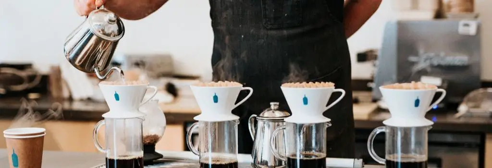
<question>Quick one: depth of the white ceramic pour-over dripper at x=409, y=105? (in metres) Round it.</question>
<answer>Roughly 2.0m.</answer>
<question>Out of the espresso machine and the surface at x=225, y=127, which is closer in?</question>
<answer>Pretty sure it's the surface at x=225, y=127.</answer>
<question>Which one is farther, camera-wise: the surface at x=14, y=2 or the surface at x=288, y=12?</question>
<answer>That would be the surface at x=14, y=2.</answer>
<question>So how far away from us is the surface at x=406, y=74 in this picture? (in metres) Round it.</question>
<answer>3.7m, roughly.</answer>
